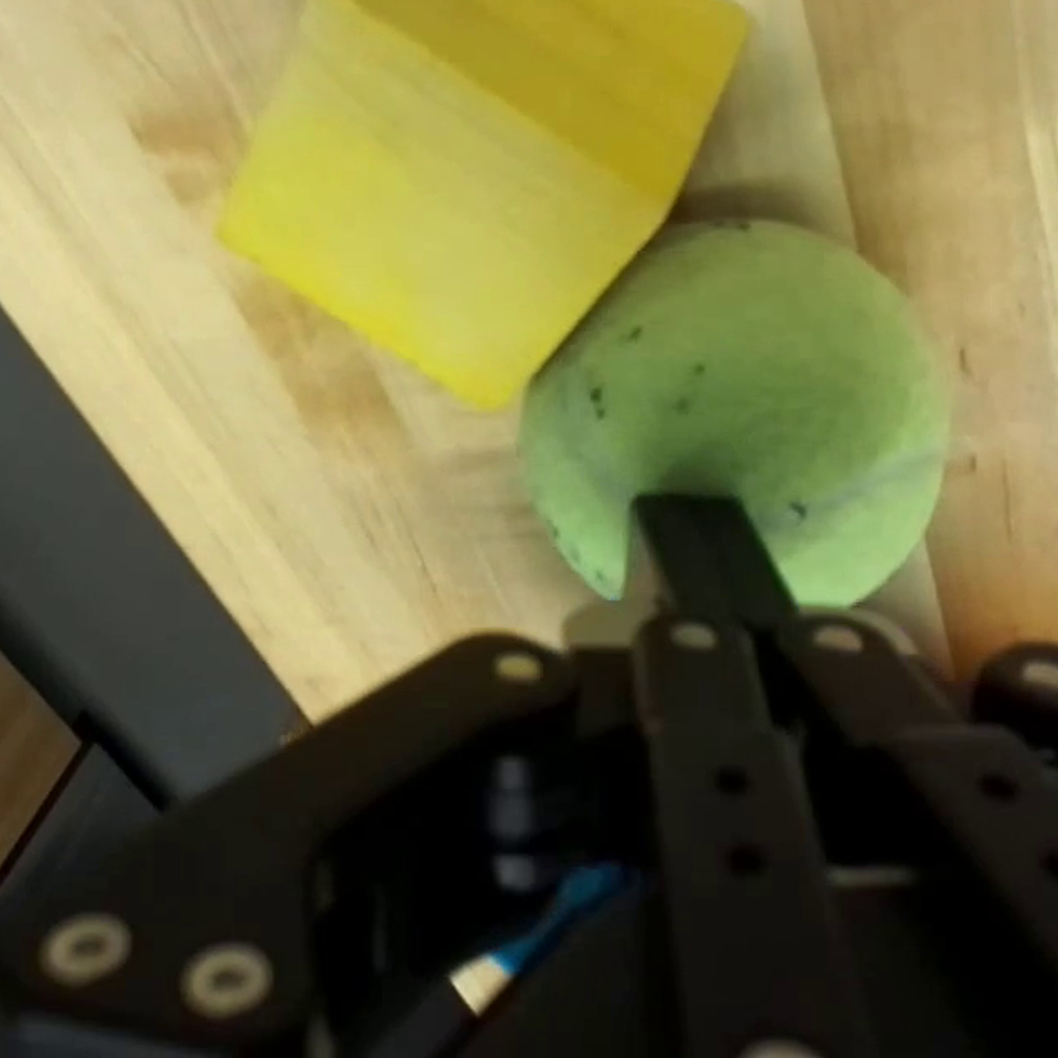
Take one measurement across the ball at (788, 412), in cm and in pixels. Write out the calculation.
Actual size ≈ 6.0 cm
Opposite edges: (524, 404), (950, 418)
Apparent size = √((950 − 524)² + (418 − 404)²) = 426 px
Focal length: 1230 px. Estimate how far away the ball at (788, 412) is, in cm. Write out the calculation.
Depth = focal length × actual size ÷ apparent size = 1230 × 6.0 ÷ 426 = 17.3 cm
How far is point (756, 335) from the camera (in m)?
0.17
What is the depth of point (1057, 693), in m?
0.12
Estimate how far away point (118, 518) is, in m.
2.17
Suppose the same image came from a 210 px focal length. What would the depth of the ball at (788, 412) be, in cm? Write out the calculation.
Depth = focal length × actual size ÷ apparent size = 210 × 6.0 ÷ 426 = 3.0 cm
